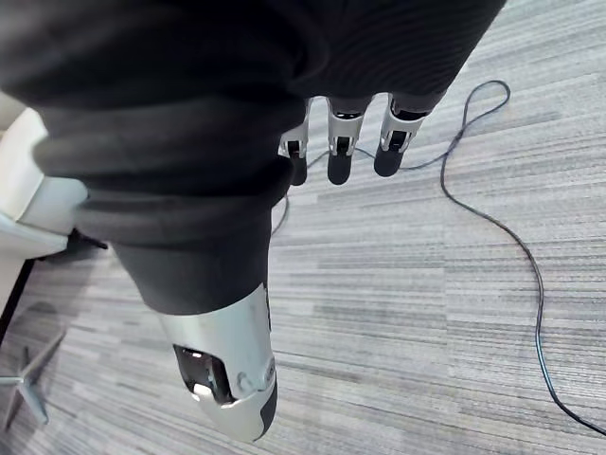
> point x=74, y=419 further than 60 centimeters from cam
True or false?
true
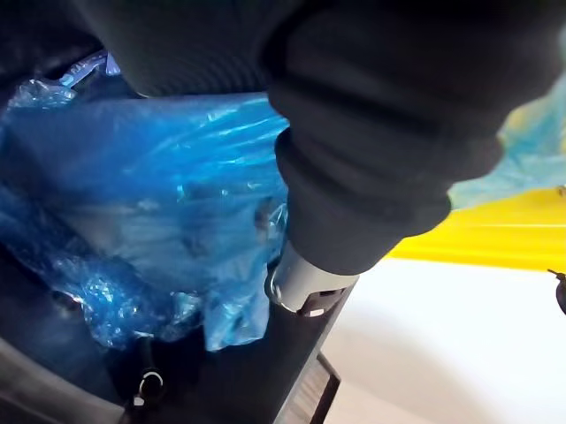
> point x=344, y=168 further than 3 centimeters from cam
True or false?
true
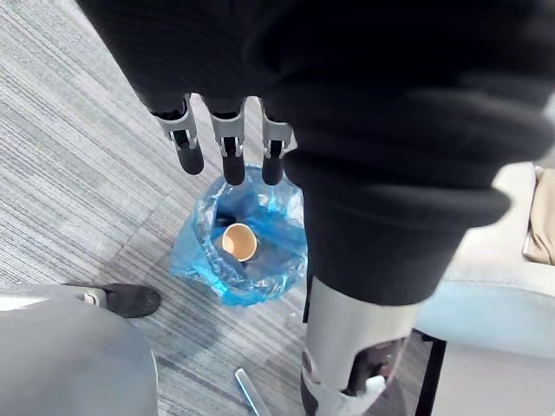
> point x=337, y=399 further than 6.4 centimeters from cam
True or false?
true
